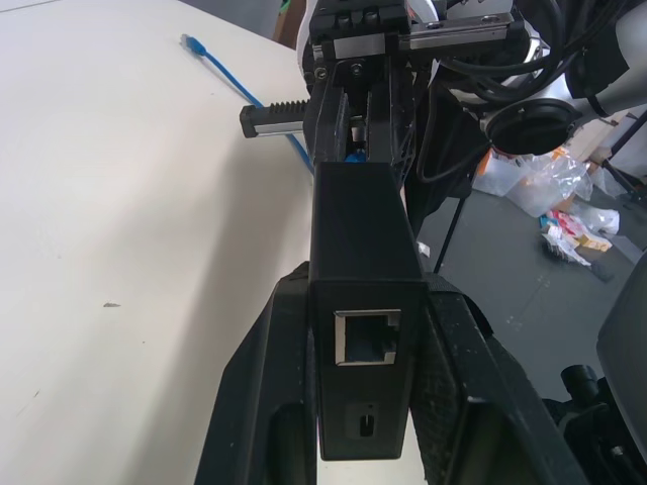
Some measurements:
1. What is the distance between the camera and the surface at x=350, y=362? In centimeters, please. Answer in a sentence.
The surface at x=350, y=362 appears at a camera distance of 7.5 cm.
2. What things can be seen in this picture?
There is a black box with ports held in gripper jaws, a blue cable, a white table, robot arm parts with black cables, and some plastic bags and packaging on the floor.
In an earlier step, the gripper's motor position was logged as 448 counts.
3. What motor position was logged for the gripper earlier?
The gripper's motor position was logged as 448 counts.
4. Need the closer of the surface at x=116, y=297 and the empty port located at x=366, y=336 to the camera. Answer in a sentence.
Of the empty port located at x=366, y=336 and the surface at x=116, y=297, the one nearer the lens is the empty port located at x=366, y=336.
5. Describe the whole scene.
A gripper holds a black box over the edge of a white table, with other robot parts reaching in from the top and right. A blue cable lies on the table behind the box. To the right, a grey floor is visible with plastic bags and packaging on it.
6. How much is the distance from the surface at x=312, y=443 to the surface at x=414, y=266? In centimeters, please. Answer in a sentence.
Between the surface at x=312, y=443 and the surface at x=414, y=266, the distance is 3.4 cm.
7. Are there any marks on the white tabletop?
Yes, the white surface has a few small dark specks or marks on it.
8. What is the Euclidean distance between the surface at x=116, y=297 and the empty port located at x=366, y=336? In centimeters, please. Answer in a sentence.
The real-world distance between the surface at x=116, y=297 and the empty port located at x=366, y=336 is approximately 14.3 cm.
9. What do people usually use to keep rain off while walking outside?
An umbrella or raincoat
